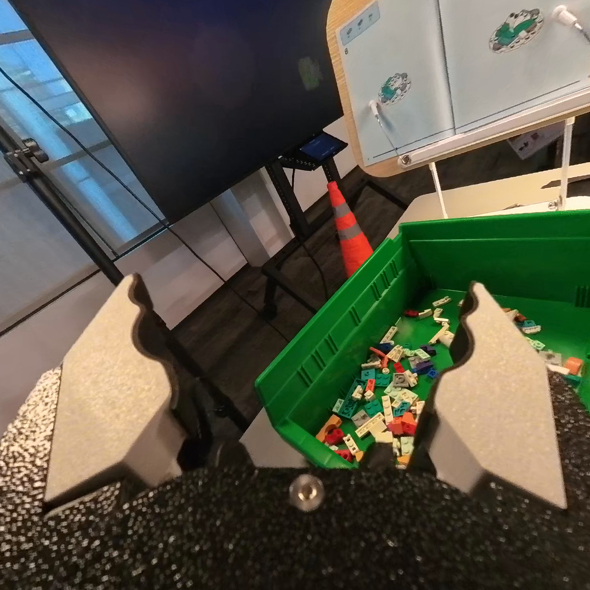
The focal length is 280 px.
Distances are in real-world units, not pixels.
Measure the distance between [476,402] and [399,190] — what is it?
121.23 inches

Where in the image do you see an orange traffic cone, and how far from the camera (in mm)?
(350, 235), 1470 mm

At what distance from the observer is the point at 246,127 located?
1249mm

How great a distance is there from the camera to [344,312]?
322 millimetres

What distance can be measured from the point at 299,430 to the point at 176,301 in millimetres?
2512

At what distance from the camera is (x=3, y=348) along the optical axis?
179.8 centimetres

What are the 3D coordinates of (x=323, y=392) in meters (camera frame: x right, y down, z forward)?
(0.031, 0.106, 0.307)

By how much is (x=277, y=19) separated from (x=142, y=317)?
5.724 ft

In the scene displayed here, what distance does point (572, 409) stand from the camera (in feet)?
0.22

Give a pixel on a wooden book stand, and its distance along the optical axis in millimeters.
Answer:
(338, 8), 362 millimeters

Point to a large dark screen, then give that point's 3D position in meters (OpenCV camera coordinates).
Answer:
(170, 66), at (-0.441, -0.812, 1.027)

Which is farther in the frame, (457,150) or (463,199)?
(463,199)

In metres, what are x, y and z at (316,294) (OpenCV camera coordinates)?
(0.150, 0.000, 1.924)

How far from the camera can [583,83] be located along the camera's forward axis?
276 millimetres

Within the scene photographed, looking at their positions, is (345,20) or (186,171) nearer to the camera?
(345,20)

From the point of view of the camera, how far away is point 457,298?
36.2 centimetres

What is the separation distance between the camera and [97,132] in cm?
214.9

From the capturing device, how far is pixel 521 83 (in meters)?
0.30

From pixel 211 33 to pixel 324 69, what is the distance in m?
0.66

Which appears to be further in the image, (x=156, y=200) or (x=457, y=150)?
(x=156, y=200)

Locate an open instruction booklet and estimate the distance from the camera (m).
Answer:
(460, 51), 0.314 m

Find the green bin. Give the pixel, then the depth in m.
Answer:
(331,352), 0.314 m
